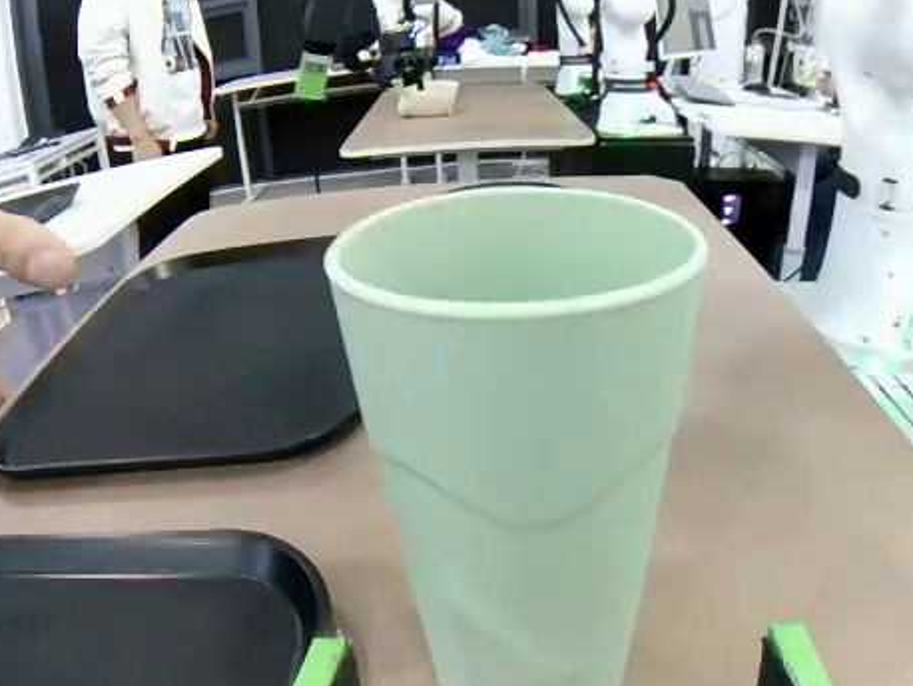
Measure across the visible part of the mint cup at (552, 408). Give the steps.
True size ≈ 15.4 cm
Endpoints: (498, 186), (620, 684)
Size in the image = √((620 − 498)² + (684 − 186)²) = 513 px
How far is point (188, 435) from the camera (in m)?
0.369
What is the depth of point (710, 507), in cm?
32.2
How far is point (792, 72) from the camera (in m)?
3.902
